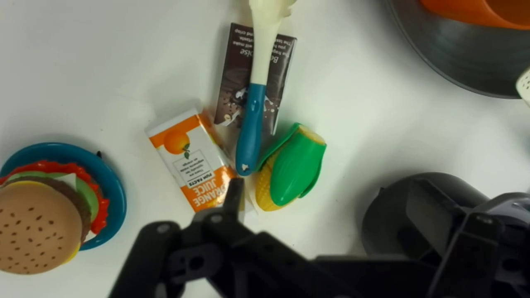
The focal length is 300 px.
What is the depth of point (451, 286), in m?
0.074
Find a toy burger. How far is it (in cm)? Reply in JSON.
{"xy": [37, 227], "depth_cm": 19.3}
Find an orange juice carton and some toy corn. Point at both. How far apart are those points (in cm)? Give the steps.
Orange juice carton: pixel (181, 159), depth ≈ 20.5 cm
Toy corn: pixel (296, 169), depth ≈ 21.4 cm
Difference across the image ≈ 7.9 cm
Depth difference = 21.4 - 20.5 = 0.9 cm
Straight-line distance = sqrt(difference across the image^2 + depth difference^2) = sqrt(7.9^2 + 0.9^2) = 8.0 cm
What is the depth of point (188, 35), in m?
0.226
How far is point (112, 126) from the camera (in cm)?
24.1
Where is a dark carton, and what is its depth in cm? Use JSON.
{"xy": [232, 79], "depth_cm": 21.7}
